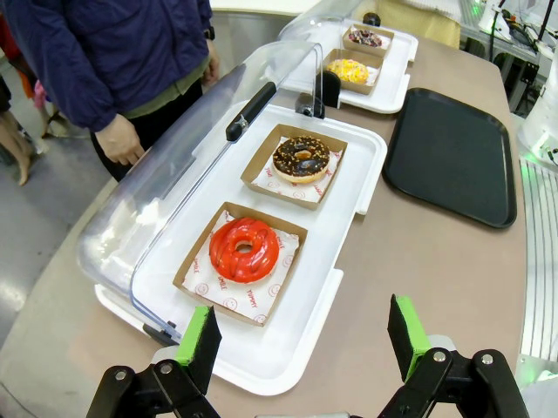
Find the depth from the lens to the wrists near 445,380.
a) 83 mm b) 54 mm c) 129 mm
a

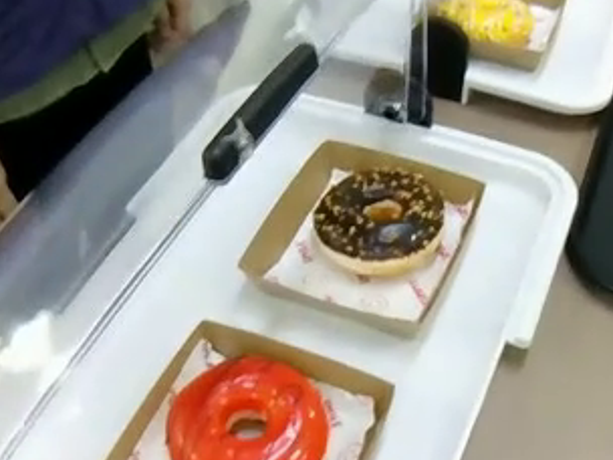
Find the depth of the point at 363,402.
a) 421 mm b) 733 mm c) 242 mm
a

